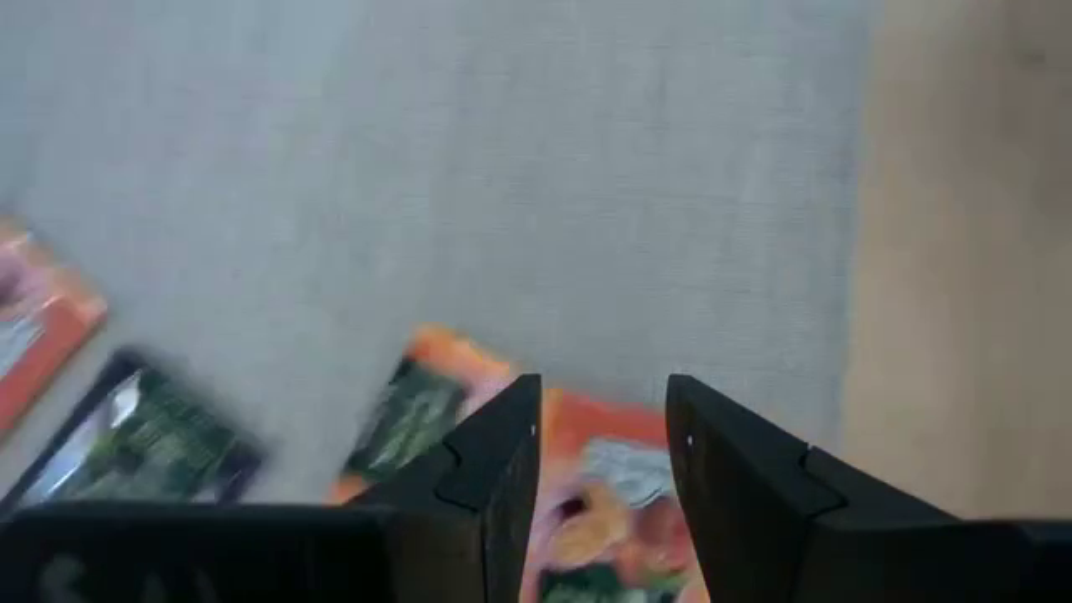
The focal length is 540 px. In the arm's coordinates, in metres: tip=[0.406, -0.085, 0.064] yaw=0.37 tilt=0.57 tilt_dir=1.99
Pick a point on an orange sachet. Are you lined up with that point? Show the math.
Orange sachet: pixel (612, 486)
Where the gripper would land: (577, 412)
Error right in the picture ≈ 0.012 m
Error up in the picture ≈ -0.025 m
Picture right, in the arm's axes = (cos(yaw), sin(yaw)) = (cos(0.37), sin(0.37)) = (0.932, 0.362)
Picture up, in the arm's axes = (-sin(yaw), cos(yaw)) = (-0.362, 0.932)
Move = error right × picture right + error up × picture up = 0.012 × (0.932, 0.362) + (-0.025) × (-0.362, 0.932) = (0.020, -0.019) m
New position = tip + move = (0.406, -0.085) + (0.020, -0.019) = (0.426, -0.104) m
Distance to move = √(0.020² + (-0.019)²) = 0.028 m
Lined up (within 0.02 m)? 0.028 ≥ 0.02, so no
